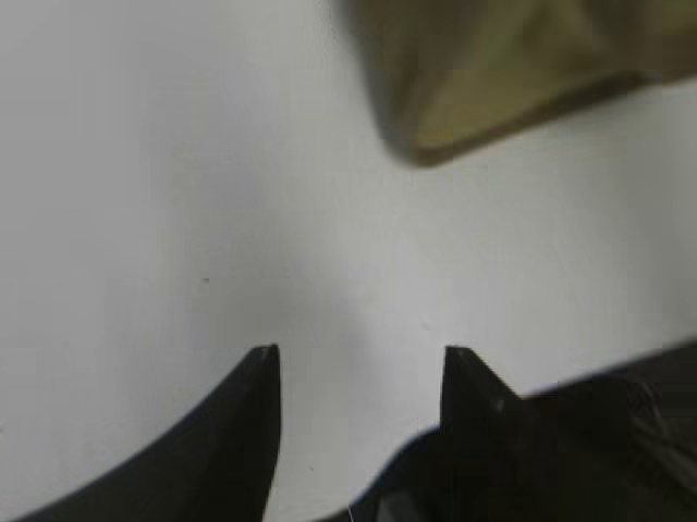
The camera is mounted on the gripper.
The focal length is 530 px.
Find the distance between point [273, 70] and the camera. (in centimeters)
28.4 centimeters
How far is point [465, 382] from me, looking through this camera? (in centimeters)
9.9 centimeters
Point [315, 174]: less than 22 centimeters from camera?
No
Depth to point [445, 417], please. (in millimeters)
111 millimeters
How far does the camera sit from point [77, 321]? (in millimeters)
265 millimeters
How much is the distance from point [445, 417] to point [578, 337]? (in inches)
7.4 inches
